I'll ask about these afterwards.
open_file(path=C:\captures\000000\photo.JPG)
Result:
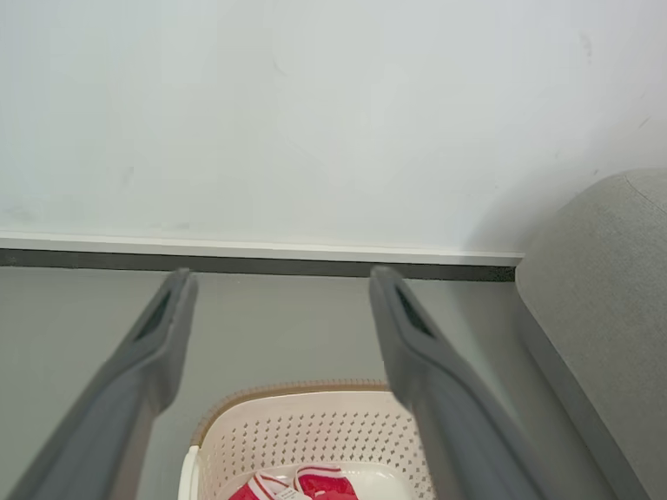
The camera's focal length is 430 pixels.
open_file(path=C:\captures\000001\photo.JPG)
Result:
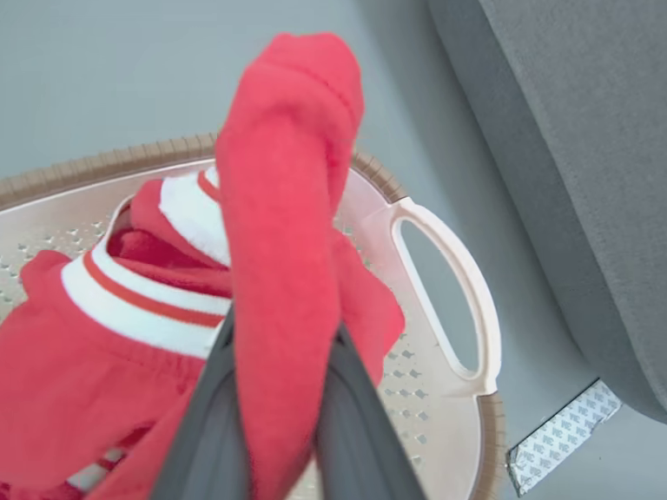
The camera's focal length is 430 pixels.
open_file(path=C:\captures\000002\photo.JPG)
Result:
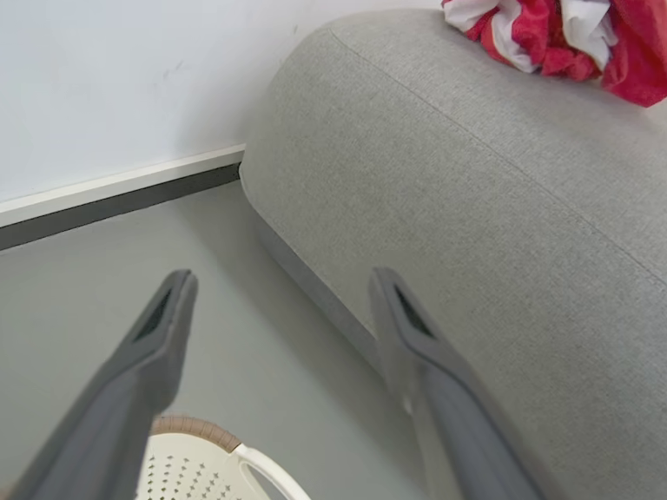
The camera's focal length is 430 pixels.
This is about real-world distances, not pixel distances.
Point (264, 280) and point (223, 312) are 0.085 m apart.
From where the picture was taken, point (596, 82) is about 0.456 m away.
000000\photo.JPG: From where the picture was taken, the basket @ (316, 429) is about 0.491 m away.
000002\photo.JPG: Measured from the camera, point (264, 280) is 0.604 m away.
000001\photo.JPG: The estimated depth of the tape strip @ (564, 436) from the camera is 0.469 m.
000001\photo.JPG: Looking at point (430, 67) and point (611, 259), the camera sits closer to point (611, 259).
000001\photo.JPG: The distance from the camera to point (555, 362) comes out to 0.496 m.
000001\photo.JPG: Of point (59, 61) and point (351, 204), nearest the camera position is point (351, 204).
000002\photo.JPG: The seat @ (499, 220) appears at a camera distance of 0.355 m.
